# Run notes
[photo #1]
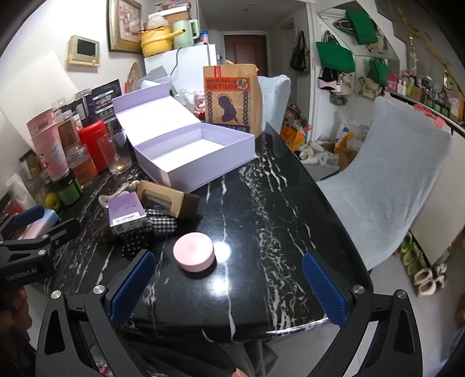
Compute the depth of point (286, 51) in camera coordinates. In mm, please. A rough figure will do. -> 2080 mm
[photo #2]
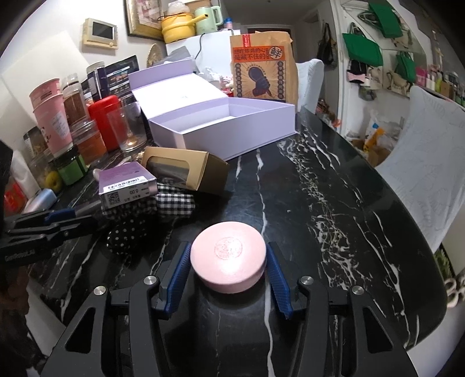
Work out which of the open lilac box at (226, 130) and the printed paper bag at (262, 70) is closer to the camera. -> the open lilac box
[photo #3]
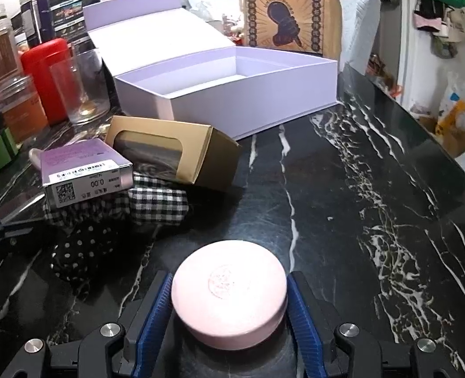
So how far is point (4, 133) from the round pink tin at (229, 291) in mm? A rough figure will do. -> 404 mm
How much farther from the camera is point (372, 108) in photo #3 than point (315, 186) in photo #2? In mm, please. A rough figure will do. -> 125 mm
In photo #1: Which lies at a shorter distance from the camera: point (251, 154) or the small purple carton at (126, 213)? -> the small purple carton at (126, 213)
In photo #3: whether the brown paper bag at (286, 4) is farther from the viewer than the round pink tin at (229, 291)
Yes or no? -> yes
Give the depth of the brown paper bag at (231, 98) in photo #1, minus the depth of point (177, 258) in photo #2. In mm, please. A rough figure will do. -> 351 mm
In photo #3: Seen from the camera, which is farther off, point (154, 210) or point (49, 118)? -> point (49, 118)
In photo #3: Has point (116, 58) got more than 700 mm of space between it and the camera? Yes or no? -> no
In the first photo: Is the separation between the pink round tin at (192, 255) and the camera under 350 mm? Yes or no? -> yes
